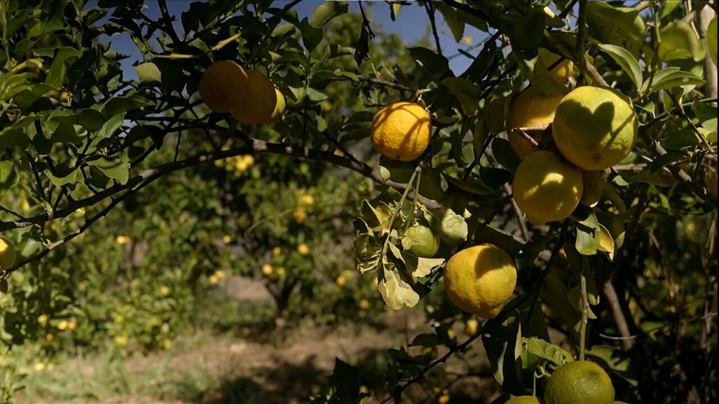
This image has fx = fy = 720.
What's the actual width across the lemon with sun highlight seen at (546, 187)?
Options: 96 mm | 64 mm
Answer:
64 mm
I'd like to know the width of the fruit stem seen at (583, 318). I need it in mm.
Answer:
4 mm
Determine the physical width of the lemon seen at (595, 127).
Options: 74 mm | 38 mm
Answer:
74 mm
camera to the lemon seen at (595, 127) distance pls
Options: 600 mm | 280 mm
Answer:
600 mm
What distance separates the green leaf seen at (672, 79) from the camera?
Options: 1229 mm | 623 mm
Answer:
623 mm
